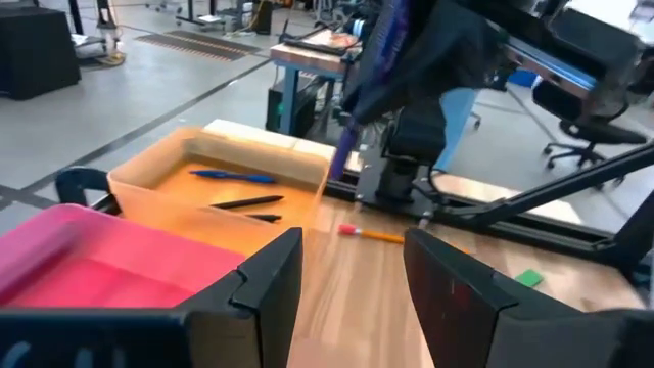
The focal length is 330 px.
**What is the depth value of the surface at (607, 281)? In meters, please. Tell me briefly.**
The surface at (607, 281) sits 0.477 meters from the camera.

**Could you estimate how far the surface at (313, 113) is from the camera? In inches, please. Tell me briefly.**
The camera sees the surface at (313, 113) at a depth of 94.7 inches.

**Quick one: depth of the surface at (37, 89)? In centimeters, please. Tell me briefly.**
From the viewpoint of this photo, the surface at (37, 89) is 266.3 centimeters away.

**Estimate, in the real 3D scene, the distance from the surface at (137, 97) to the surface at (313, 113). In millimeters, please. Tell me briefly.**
The distance separating the surface at (137, 97) and the surface at (313, 113) is roughly 1725 millimeters.

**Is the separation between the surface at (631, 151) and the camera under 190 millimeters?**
Nope

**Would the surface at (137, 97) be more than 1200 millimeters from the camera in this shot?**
Yep

